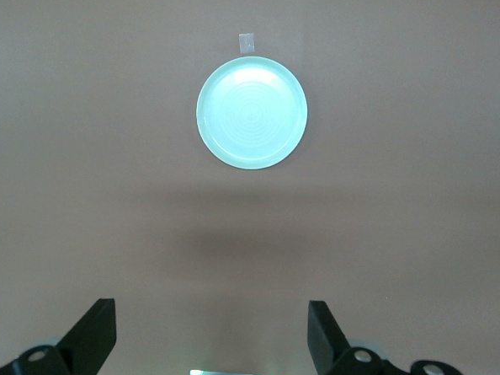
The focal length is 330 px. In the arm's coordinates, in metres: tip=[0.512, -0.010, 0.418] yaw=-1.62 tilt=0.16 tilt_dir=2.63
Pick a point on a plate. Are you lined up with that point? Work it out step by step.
Plate: at (252, 104)
Spot straight below the gripper: (244, 163)
Error right in the image: about 0.013 m
Error up in the image: about 0.100 m
Image right, in the arm's axes = (cos(yaw), sin(yaw)) = (cos(-1.62), sin(-1.62)) = (-0.049, -0.999)
Image up, in the arm's axes = (-sin(yaw), cos(yaw)) = (0.999, -0.049)
Move = error right * image right + error up * image up = 0.013 * (-0.049, -0.999) + 0.100 * (0.999, -0.049) = (0.099, -0.018) m
Goal = tip + move = (0.512, -0.010) + (0.099, -0.018) = (0.611, -0.028) m
Length of the move = sqrt(0.099^2 + (-0.018)^2) = 0.101 m
Lined up (within 0.02 m)? 0.101 >= 0.02, so no
